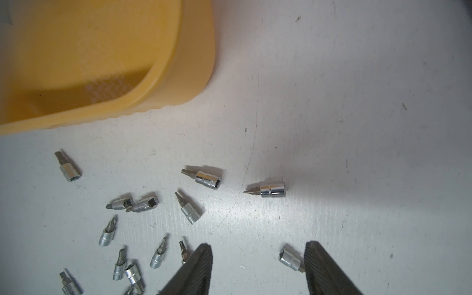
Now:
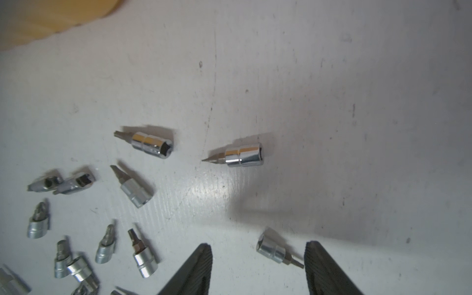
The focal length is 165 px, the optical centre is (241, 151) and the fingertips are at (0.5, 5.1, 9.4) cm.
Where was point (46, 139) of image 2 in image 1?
[127, 172]
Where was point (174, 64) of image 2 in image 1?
[228, 128]
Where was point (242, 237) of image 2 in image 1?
[267, 250]
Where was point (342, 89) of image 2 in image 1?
[338, 150]
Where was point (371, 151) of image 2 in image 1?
[360, 190]
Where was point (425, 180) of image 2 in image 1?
[398, 212]
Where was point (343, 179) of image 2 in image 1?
[341, 208]
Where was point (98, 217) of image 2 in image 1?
[155, 231]
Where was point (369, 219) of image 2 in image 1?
[361, 239]
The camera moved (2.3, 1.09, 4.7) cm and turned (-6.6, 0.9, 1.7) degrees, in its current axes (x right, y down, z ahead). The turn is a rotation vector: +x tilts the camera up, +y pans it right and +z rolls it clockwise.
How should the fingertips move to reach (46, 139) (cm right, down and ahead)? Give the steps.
Same point in image 1: (127, 172)
Lens distortion: small
Corrected for the turn = (127, 172) rotated by (6.6, -0.9, -1.7) degrees = (125, 156)
Disparity in x = 125 − 46 = 79 px
Pixels from centre = 125 − 241 = -116 px
Depth = (focal length × move right − pixels from centre × move ahead) / disparity = (165 × 2.3 − (-116) × 4.7) / 79 = (379.5 − (-545.2)) / 79 = 924.7 / 79 = 11.7 cm
Right of the camera = (x − centre x) × depth / focal length = (46 − 241) × 11.7 / 165 = -13.8 cm
Down from the camera = (y − centre y) × depth / focal length = (139 − 151) × 11.7 / 165 = -0.9 cm
Offset = (right, down, depth) − fingertips = (-13.8, -0.9, 11.7) − (0.5, 5.1, 9.4) = (-14.3, -6.0, 2.3) cm
Between the fingers? no
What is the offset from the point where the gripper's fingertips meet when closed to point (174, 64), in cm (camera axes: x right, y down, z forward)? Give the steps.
Same point in image 1: (228, 128)
Lens distortion: small
Corrected for the turn = (228, 128) rotated by (6.6, -0.9, -1.7) degrees = (224, 109)
Disparity in x = 224 − 174 = 50 px
Pixels from centre = 224 − 241 = -17 px
Depth = (focal length × move right − pixels from centre × move ahead) / disparity = (165 × 2.3 − (-17) × 4.7) / 50 = (379.5 − (-79.9)) / 50 = 459.4 / 50 = 9.2 cm
Right of the camera ≈ -3.8 cm
Down from the camera ≈ -4.6 cm
Offset = (right, down, depth) − fingertips = (-3.8, -4.6, 9.2) − (0.5, 5.1, 9.4) = (-4.3, -9.7, -0.2) cm
Between the fingers? no
